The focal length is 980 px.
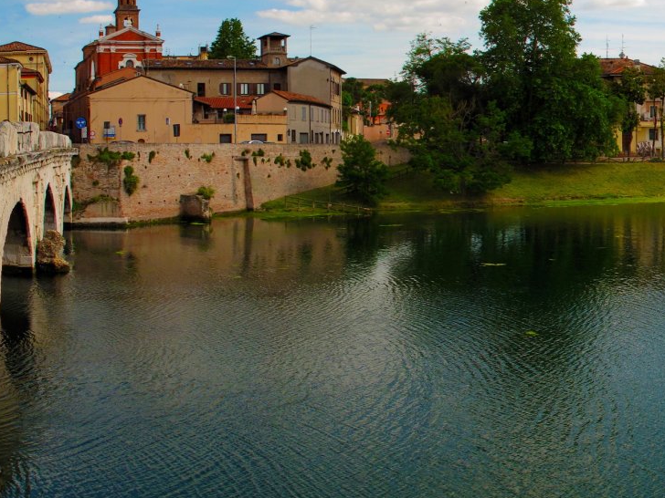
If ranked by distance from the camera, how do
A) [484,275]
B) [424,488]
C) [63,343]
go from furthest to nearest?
[484,275] > [63,343] > [424,488]

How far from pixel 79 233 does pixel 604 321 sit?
40.9 metres

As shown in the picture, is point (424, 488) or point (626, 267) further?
point (626, 267)

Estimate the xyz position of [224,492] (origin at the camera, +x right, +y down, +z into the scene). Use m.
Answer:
(-1.86, 4.61, 20.28)

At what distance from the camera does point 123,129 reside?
260ft

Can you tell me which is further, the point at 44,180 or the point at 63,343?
the point at 44,180

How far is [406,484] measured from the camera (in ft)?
65.1

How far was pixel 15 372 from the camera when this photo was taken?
30.1m

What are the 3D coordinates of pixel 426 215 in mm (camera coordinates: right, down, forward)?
(6966, -2397, 72749)

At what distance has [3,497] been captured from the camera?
20.9 meters

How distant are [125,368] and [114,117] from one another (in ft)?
170

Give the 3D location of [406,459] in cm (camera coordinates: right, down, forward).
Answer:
(165, 440, 2125)

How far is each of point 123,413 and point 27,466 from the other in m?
3.51

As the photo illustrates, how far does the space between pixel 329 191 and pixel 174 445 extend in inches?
2152

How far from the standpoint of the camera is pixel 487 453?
69.4ft

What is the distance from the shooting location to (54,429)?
2496 cm

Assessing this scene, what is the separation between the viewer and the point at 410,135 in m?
78.9

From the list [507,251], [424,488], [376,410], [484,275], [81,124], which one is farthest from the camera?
[81,124]

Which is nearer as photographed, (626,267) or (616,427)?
(616,427)

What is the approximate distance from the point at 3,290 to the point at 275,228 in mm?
25018

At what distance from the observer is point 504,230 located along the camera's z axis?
63.0m

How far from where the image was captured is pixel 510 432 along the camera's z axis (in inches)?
884

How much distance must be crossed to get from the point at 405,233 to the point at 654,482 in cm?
4456
